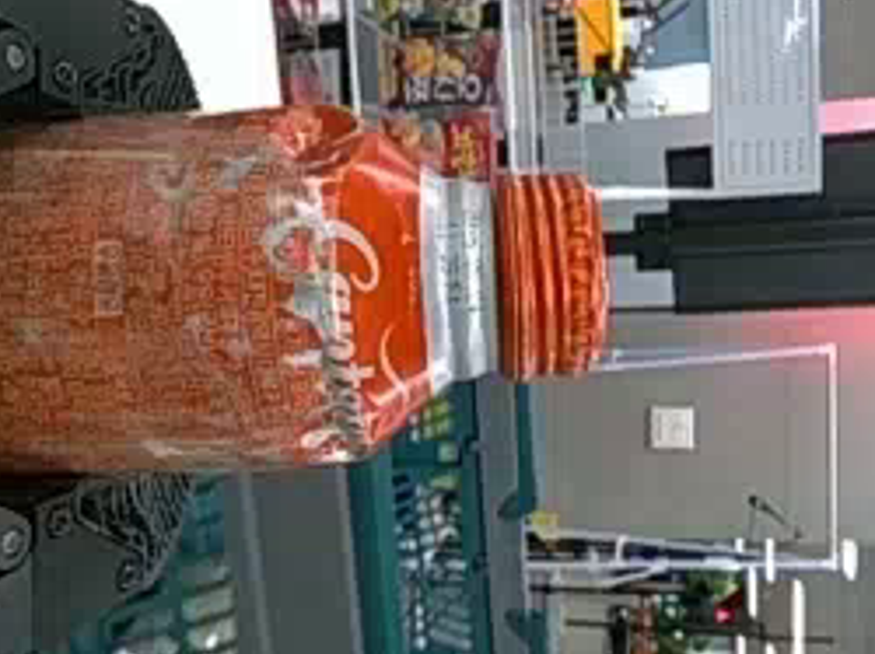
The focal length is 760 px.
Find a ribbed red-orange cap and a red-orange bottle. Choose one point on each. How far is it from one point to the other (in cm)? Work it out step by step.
Ribbed red-orange cap: pixel (551, 278), depth ≈ 13.0 cm
Red-orange bottle: pixel (208, 292), depth ≈ 11.5 cm
Offset in the image plane ≈ 5.3 cm
Depth offset = 13.0 - 11.5 = 1.5 cm
Straight-line distance = √(offset in the image plane² + depth offset²) = √(5.3² + 1.5²) = 5.5 cm
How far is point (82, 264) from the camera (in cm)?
11.9
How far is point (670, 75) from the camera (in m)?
7.728
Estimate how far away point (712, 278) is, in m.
1.509
